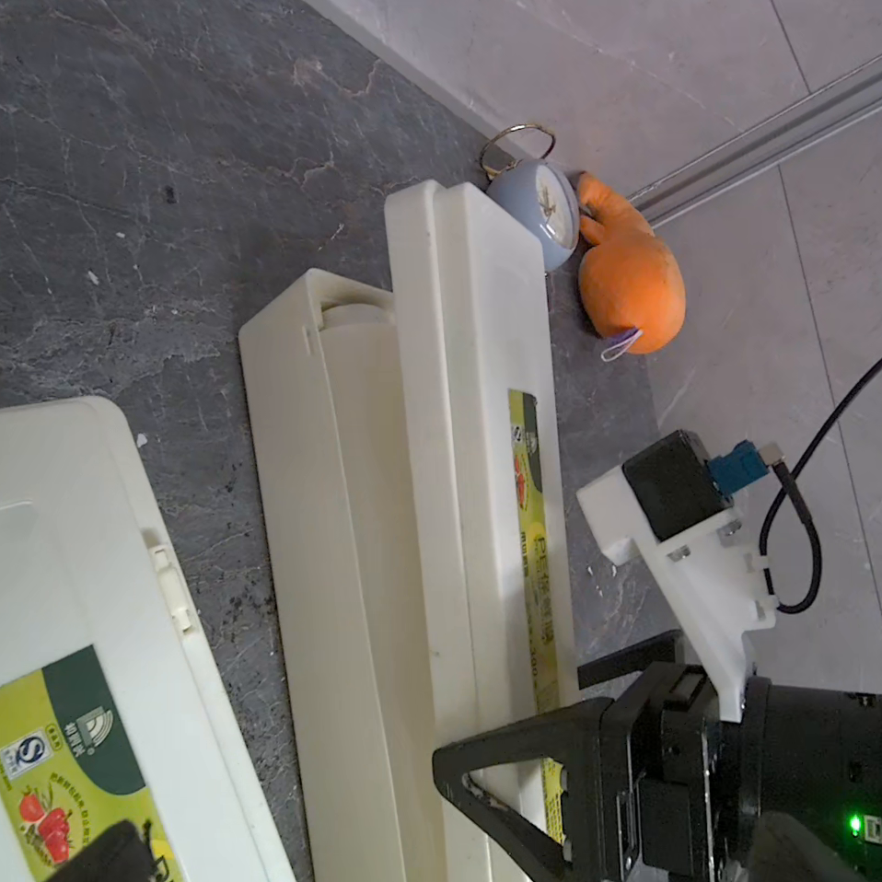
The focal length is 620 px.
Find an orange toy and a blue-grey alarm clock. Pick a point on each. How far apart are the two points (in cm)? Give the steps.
Orange toy: at (632, 288), depth ≈ 60.3 cm
Blue-grey alarm clock: at (528, 188), depth ≈ 50.4 cm
Offset across the image ≈ 12.2 cm
Depth offset = 60.3 − 50.4 = 9.9 cm
Distance = √(offset across the image² + depth offset²) = √(12.2² + 9.9²) = 15.7 cm
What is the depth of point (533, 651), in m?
0.232
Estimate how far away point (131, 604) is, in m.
0.172
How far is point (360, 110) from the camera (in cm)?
43.1
